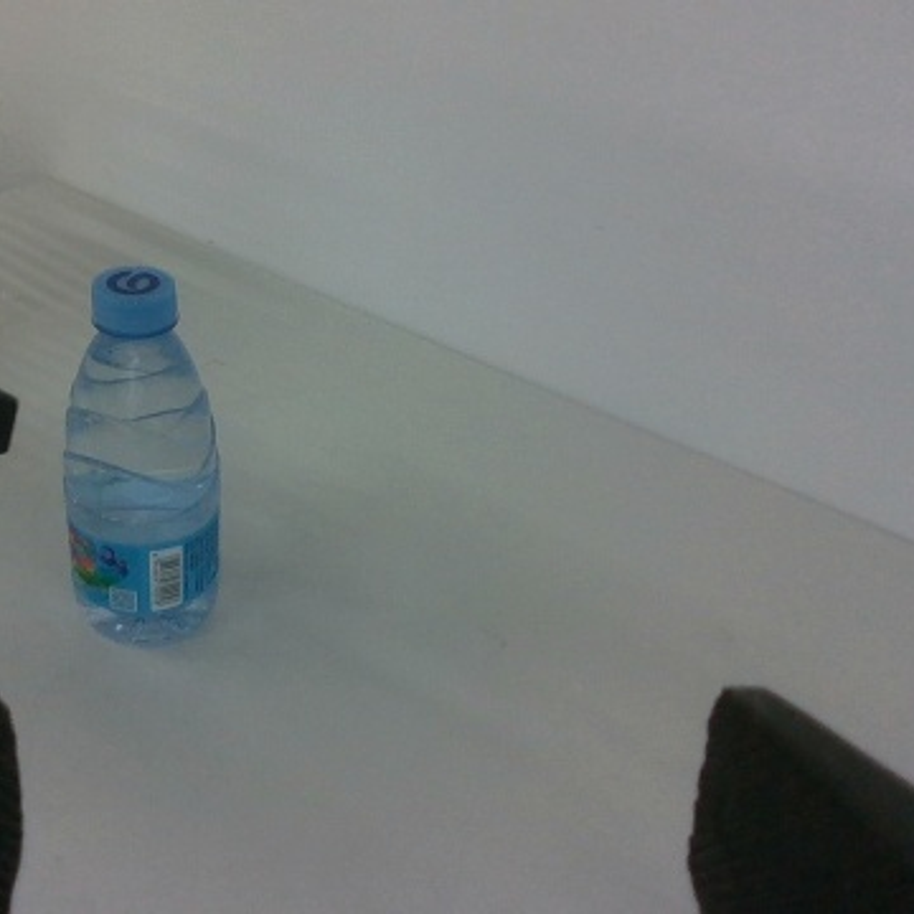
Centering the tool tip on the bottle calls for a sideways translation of 7.2 cm left.
